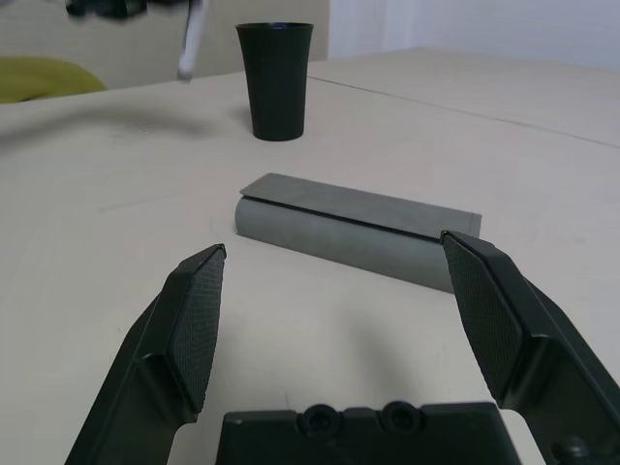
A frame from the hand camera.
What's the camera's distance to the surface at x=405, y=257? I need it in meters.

0.216 meters

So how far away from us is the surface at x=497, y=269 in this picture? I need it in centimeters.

9.6 centimeters

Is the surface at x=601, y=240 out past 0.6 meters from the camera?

no

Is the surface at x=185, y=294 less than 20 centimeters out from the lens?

yes

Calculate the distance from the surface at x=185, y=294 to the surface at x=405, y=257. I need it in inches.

5.9 inches

